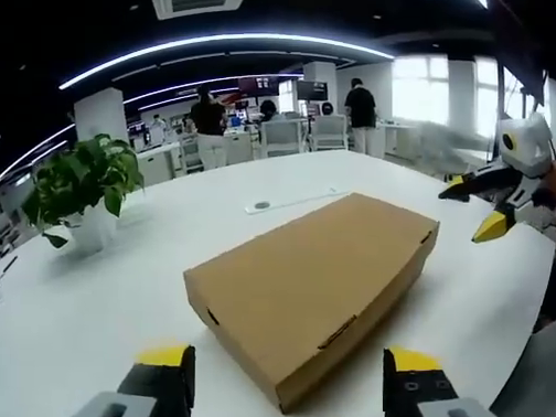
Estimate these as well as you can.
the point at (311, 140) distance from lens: 312.3 cm.
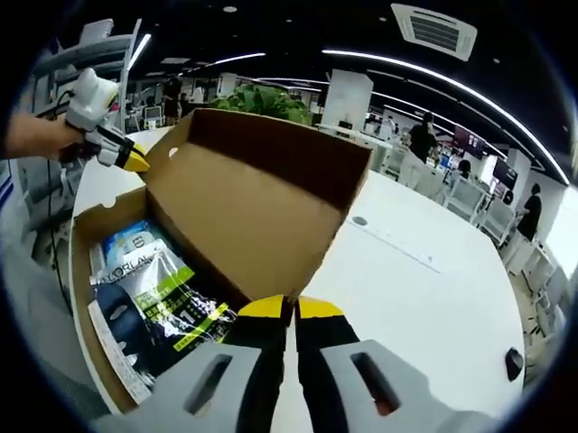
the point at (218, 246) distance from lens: 17.8 cm.
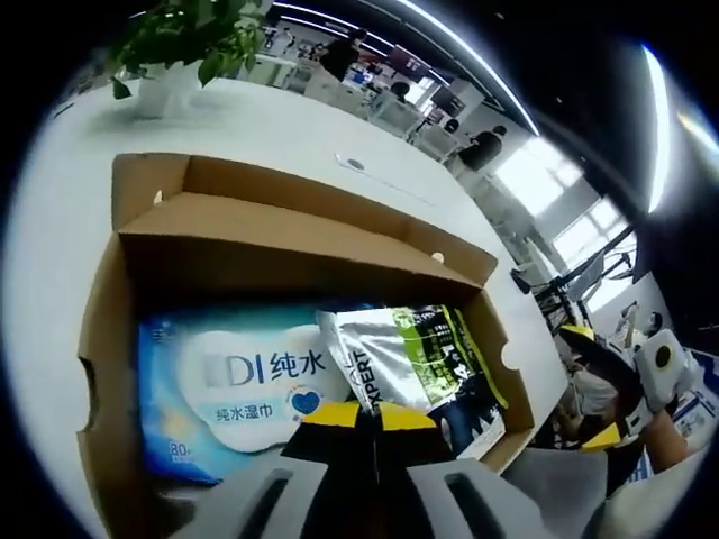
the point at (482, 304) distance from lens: 21.8 cm.
